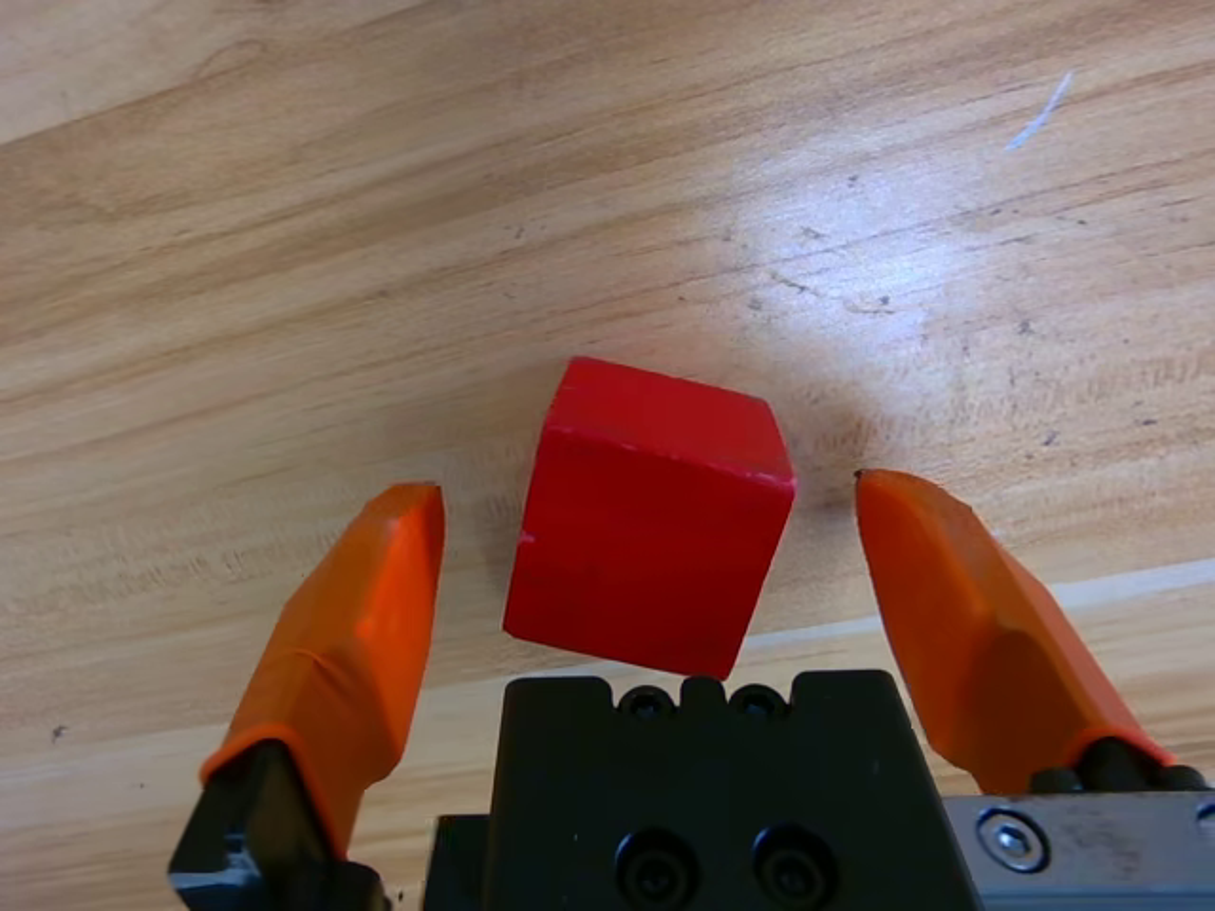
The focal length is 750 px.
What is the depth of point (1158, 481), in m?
0.150
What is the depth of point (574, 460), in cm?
10.6
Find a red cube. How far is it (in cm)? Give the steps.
Location: (659, 498)
Edge pixels: (530, 492), (774, 549)
Span in pixels = sqrt((774 - 530)**2 + (549 - 492)**2) = 251 px
Real span ~ 3.6 cm
Depth = focal length * real span / span in pixels = 750 * 3.6 / 251 = 10.8 cm
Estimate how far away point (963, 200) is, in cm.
13.2
